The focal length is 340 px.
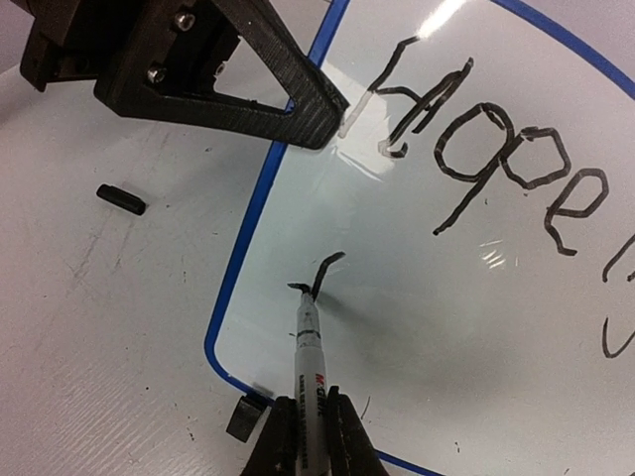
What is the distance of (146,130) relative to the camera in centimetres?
27.7

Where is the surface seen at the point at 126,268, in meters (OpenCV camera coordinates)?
(-0.127, 0.020, 0.212)

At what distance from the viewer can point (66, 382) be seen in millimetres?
165

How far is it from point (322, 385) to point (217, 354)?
0.305 feet

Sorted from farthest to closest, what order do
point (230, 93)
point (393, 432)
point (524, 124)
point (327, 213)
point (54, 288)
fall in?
point (230, 93) → point (54, 288) → point (393, 432) → point (327, 213) → point (524, 124)

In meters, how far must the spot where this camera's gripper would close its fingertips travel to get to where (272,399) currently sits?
0.087

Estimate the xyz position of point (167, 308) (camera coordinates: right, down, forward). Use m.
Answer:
(-0.092, 0.045, 0.204)

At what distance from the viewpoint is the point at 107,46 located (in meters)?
0.092

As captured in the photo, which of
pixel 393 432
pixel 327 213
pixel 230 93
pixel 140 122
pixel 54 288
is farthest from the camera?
pixel 230 93

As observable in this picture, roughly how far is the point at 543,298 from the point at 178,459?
20.4 cm

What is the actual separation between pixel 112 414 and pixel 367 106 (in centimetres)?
21.2

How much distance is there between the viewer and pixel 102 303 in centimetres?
19.6

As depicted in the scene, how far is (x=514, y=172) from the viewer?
0.343 feet

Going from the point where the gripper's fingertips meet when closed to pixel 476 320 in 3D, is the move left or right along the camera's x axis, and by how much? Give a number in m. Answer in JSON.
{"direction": "right", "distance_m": 0.065}

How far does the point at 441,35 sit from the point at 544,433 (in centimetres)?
19.5

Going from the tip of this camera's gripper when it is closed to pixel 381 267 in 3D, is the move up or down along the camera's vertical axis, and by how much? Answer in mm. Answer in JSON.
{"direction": "up", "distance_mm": 40}

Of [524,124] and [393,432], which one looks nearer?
[524,124]

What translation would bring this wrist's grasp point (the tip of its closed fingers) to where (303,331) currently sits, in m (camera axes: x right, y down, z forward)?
(-0.005, -0.018, 0.023)

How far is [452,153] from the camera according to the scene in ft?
0.359

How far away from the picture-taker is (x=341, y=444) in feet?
0.216

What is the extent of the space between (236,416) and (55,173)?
0.249 metres

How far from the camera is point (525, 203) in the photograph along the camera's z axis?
0.350 ft

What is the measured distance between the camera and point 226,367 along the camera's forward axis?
0.171 meters

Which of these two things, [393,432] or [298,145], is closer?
[298,145]

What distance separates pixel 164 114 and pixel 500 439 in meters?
0.217

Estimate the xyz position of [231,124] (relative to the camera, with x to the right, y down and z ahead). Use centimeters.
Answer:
(-2.8, -4.0, 11.3)

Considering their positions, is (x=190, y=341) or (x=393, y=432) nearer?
(x=393, y=432)
